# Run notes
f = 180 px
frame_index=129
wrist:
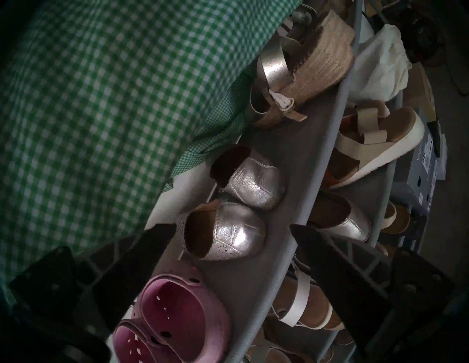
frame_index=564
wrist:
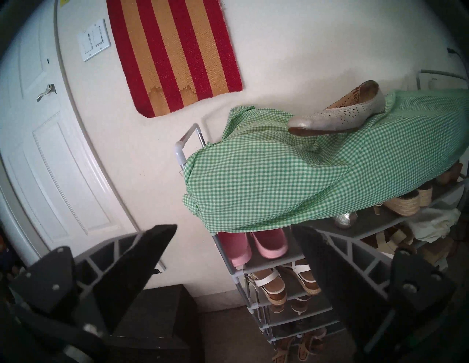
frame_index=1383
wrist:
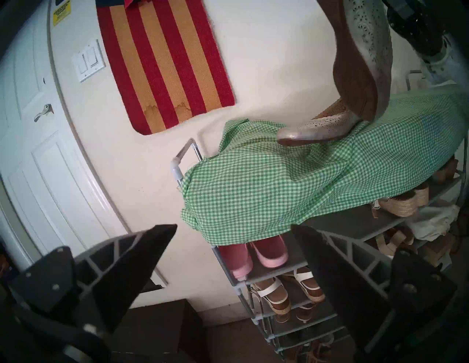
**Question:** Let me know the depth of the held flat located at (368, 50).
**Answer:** roughly 157 mm

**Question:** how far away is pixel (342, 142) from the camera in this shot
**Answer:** roughly 294 mm

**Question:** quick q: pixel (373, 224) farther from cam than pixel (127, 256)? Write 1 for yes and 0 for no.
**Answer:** 1

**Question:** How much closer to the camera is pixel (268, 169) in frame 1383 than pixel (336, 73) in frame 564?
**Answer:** 241 mm

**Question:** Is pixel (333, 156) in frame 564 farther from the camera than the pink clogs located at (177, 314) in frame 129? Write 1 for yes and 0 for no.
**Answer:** 1

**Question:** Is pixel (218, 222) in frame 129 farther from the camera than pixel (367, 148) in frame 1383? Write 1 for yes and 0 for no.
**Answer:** 0

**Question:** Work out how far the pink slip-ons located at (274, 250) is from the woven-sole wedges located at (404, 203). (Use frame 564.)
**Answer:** roughly 360 mm

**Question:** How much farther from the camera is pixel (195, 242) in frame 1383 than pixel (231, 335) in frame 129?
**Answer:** 564 mm

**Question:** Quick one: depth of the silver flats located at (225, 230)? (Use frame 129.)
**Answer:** roughly 197 mm

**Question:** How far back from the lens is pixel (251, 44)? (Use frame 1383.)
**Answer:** roughly 514 mm

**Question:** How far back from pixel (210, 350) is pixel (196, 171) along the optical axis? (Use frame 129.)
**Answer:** roughly 262 mm

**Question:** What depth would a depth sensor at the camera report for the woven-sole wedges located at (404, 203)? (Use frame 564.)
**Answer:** roughly 389 mm

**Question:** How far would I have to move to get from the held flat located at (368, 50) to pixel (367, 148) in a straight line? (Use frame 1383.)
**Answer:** roughly 174 mm

